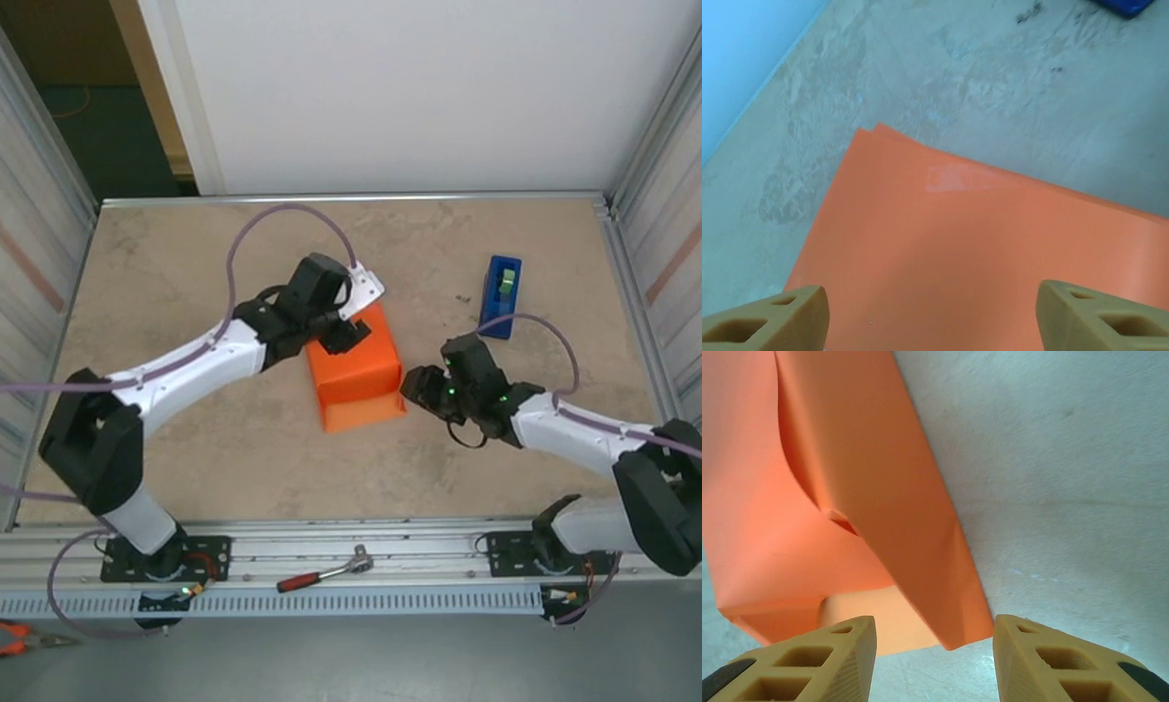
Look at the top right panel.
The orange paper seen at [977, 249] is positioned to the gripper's right.
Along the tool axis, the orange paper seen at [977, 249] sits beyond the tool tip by 7.4 centimetres.
